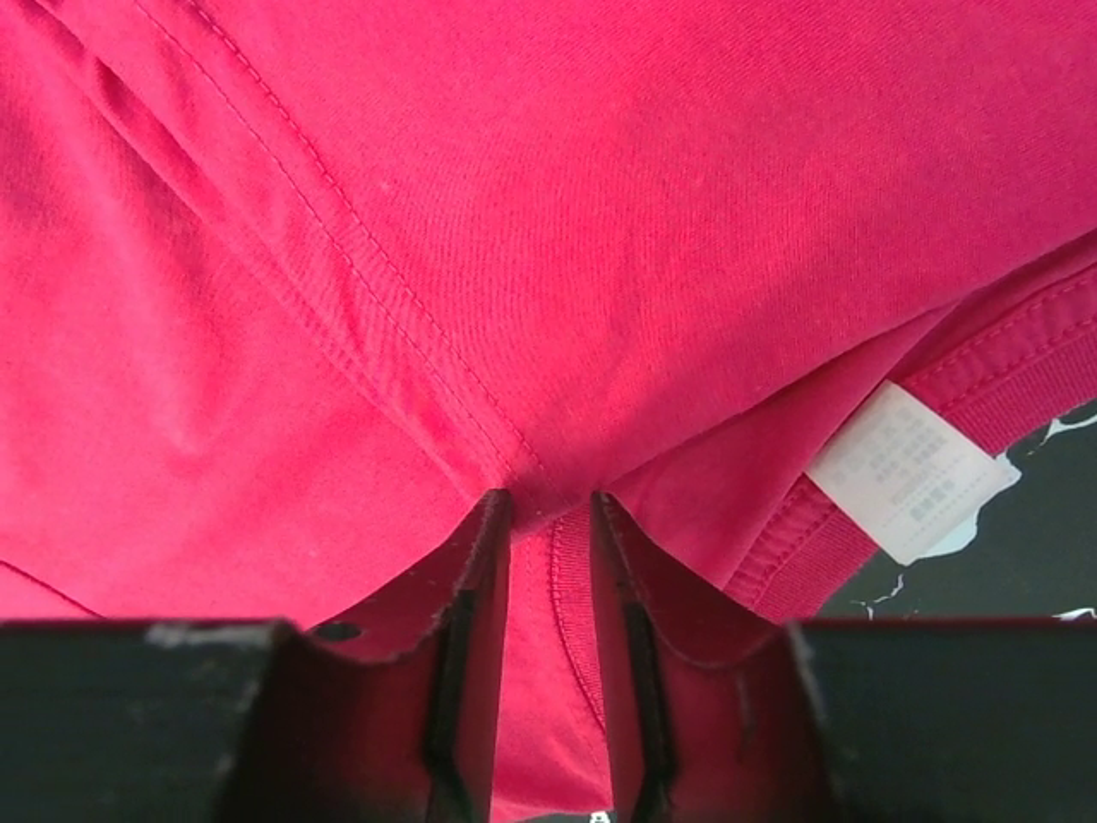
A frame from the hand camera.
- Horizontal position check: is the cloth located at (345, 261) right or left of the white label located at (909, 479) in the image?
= left
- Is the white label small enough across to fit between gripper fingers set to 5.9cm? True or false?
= True.
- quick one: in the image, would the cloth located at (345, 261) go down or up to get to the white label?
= down
